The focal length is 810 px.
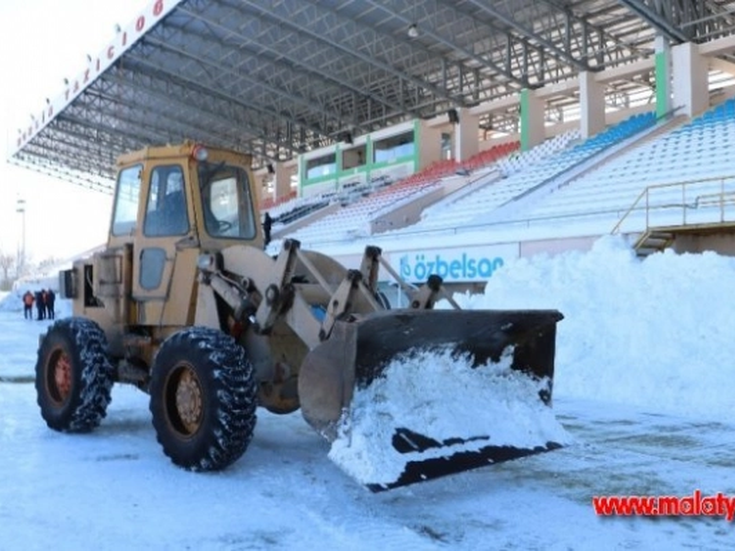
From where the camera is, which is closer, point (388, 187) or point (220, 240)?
point (220, 240)

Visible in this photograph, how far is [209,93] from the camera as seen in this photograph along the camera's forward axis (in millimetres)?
38577

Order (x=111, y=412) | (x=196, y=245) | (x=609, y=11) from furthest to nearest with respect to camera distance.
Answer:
(x=609, y=11)
(x=111, y=412)
(x=196, y=245)

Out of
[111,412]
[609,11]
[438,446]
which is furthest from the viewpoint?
[609,11]

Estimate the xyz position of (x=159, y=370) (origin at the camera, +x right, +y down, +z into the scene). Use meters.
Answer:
(-1.56, 0.72, 6.13)

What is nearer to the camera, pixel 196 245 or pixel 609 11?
pixel 196 245

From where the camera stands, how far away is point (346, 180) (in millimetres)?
42046

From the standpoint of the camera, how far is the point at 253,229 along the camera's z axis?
7273 millimetres

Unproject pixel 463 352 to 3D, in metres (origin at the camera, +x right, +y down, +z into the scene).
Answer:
(0.68, 0.55, 5.71)

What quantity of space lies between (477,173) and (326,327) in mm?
25749

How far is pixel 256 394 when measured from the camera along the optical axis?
5.74 meters

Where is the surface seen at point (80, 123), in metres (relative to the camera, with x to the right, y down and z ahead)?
(-15.82, -8.39, 45.19)

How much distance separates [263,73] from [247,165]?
29.1m

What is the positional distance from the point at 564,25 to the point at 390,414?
995 inches

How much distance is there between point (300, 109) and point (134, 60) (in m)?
9.32

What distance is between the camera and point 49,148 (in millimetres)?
54250

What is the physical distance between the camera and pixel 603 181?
21.3 metres

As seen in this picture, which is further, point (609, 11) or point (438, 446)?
point (609, 11)

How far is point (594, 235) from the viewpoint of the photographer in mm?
14721

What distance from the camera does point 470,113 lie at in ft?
114

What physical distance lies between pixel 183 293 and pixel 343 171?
36.2m

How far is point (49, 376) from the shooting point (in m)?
7.81

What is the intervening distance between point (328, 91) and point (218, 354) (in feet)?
109
